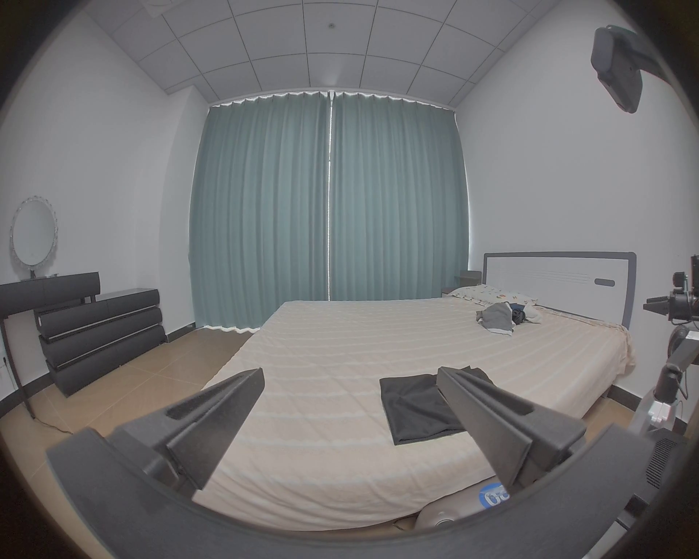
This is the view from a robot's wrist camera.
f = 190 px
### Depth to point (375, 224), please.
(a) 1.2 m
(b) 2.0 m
b

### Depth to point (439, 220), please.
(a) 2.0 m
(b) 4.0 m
a

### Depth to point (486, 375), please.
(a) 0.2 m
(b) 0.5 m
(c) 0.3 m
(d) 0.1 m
b

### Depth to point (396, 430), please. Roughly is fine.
0.3 m

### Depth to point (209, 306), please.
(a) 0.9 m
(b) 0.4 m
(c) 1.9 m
c

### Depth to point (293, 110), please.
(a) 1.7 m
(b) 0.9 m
a

